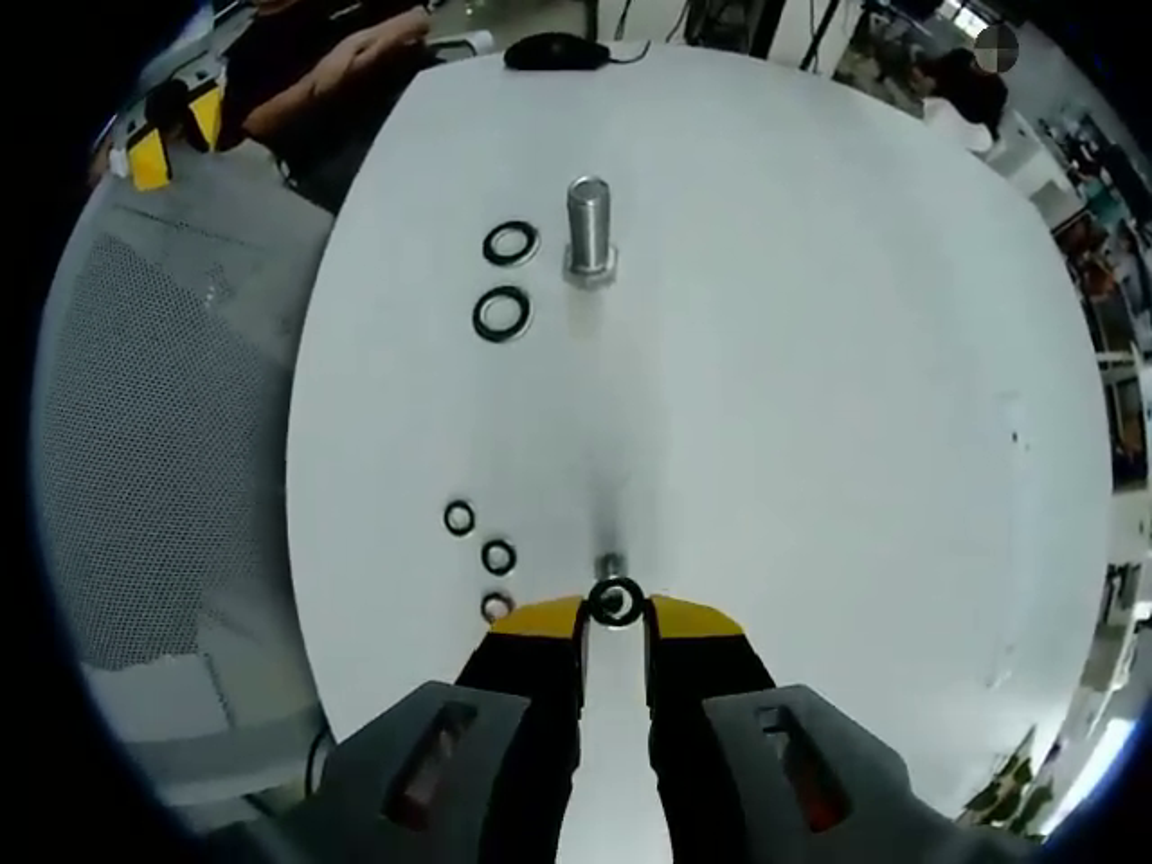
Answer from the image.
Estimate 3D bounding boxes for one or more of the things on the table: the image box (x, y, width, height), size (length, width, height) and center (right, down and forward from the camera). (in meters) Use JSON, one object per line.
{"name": "silver metal bolt", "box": [565, 176, 51, 112], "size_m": [0.026, 0.022, 0.069], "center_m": [0.007, -0.098, 0.177]}

